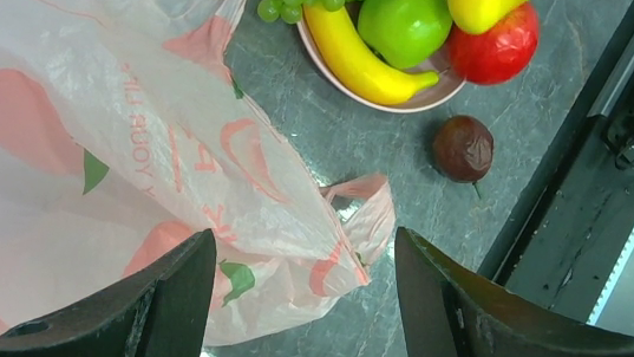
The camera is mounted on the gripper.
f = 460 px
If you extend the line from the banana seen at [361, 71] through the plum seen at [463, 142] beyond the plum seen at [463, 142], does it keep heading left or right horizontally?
Right
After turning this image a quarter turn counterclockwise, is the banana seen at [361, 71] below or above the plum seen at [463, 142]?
Below
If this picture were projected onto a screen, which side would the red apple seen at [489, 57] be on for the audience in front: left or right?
Right
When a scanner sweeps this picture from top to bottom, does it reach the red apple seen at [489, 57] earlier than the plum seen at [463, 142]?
Yes
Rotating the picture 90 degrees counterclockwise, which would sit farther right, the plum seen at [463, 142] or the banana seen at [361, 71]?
The plum
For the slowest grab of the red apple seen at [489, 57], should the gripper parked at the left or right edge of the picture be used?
Left
